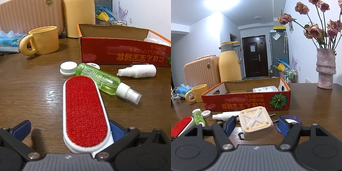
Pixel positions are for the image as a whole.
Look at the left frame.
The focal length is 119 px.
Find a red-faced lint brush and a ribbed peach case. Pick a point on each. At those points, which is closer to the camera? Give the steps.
Red-faced lint brush: pixel (83, 111), depth ~ 14.1 cm
Ribbed peach case: pixel (28, 13), depth ~ 40.6 cm
Depths: 14.1 < 40.6
Answer: red-faced lint brush
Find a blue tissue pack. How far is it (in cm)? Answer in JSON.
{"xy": [6, 41], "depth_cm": 37.7}
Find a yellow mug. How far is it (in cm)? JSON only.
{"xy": [44, 39], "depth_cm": 33.4}
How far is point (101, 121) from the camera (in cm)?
12.8
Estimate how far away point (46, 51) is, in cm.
36.1
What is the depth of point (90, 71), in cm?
21.2
